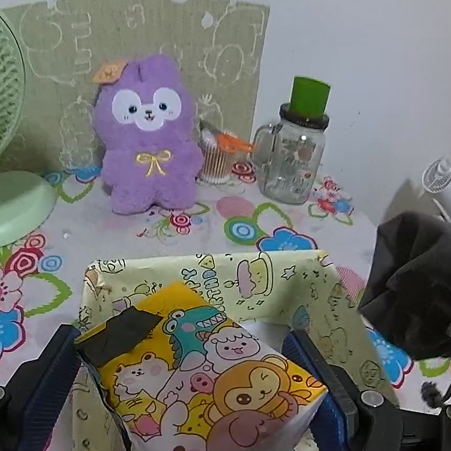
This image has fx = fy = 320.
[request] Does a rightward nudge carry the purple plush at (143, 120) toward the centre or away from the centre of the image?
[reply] Toward the centre
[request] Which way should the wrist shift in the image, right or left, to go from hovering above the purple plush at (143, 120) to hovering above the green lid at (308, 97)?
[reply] Right
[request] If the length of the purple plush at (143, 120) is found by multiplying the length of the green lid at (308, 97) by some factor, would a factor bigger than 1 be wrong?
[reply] No
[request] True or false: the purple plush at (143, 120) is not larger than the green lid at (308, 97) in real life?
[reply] False
